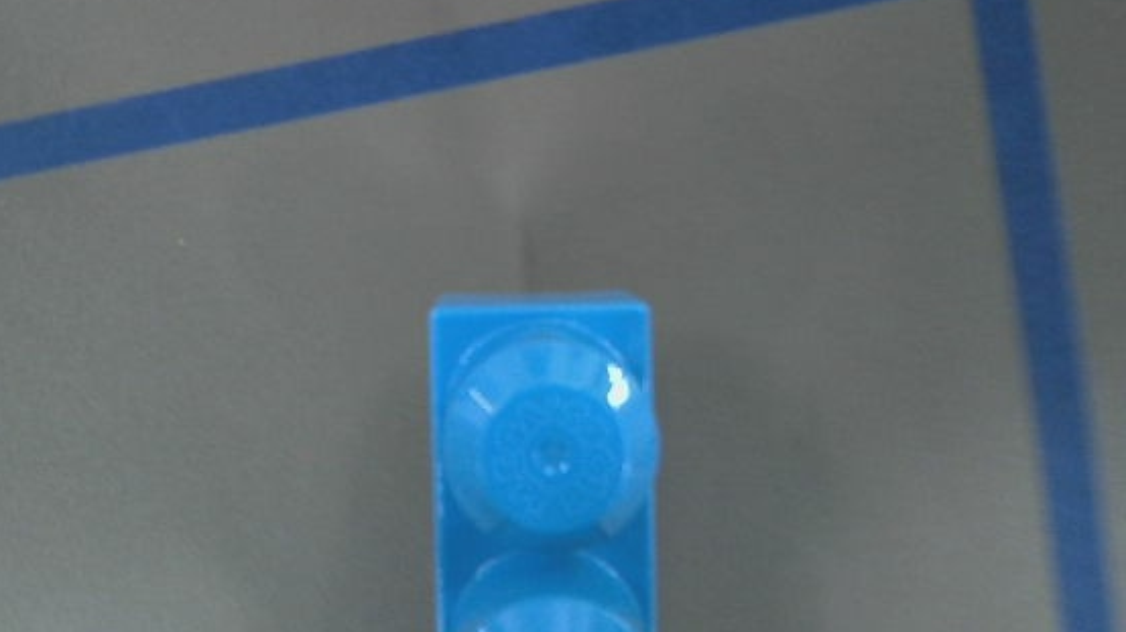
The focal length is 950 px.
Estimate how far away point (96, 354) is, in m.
0.177
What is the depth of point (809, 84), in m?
0.170
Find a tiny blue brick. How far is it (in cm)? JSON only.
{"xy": [545, 441], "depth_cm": 12.8}
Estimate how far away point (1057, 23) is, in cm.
16.9
